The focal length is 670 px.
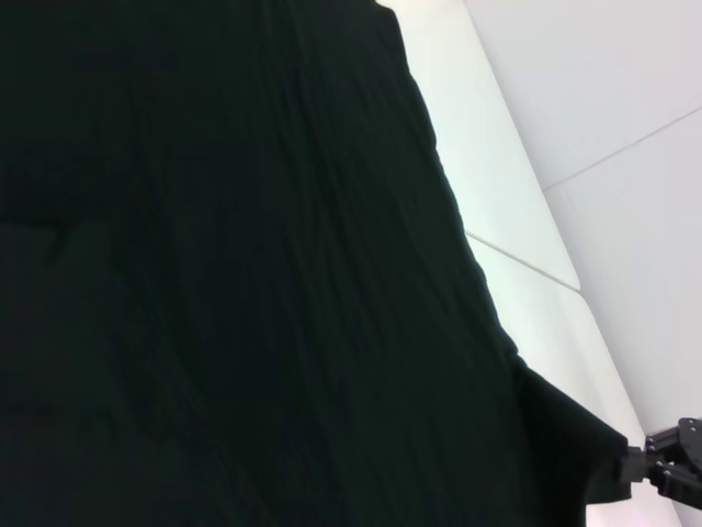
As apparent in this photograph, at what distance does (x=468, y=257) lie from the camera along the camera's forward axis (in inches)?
23.84

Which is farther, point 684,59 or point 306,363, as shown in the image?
point 684,59

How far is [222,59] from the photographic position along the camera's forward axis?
1.380 ft

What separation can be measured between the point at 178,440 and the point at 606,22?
95.1 cm

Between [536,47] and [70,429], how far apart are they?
0.987 m

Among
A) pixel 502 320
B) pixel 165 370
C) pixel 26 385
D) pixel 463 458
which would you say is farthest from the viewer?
pixel 502 320

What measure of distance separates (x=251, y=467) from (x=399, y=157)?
0.360m

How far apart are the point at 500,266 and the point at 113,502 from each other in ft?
1.726

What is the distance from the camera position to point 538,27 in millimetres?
1047

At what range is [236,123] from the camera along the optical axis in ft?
1.320

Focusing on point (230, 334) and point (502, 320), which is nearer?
point (230, 334)

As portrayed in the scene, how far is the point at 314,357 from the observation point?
36.2cm

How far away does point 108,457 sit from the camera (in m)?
0.237

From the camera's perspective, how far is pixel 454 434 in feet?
1.473

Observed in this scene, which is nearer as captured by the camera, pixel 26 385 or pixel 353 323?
pixel 26 385

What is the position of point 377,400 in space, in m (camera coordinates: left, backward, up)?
(-0.020, -0.394, -0.078)

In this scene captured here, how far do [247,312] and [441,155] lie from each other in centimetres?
40.9

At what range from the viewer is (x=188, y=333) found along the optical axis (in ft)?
0.970

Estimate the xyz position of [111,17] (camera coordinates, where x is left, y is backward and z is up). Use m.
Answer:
(0.121, -0.351, 0.131)

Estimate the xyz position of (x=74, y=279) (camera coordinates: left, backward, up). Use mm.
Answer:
(104, -259, -4)

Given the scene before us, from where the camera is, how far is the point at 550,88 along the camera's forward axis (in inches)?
40.31

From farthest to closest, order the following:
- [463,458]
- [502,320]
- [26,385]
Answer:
[502,320]
[463,458]
[26,385]

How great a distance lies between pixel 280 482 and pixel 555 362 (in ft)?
1.533
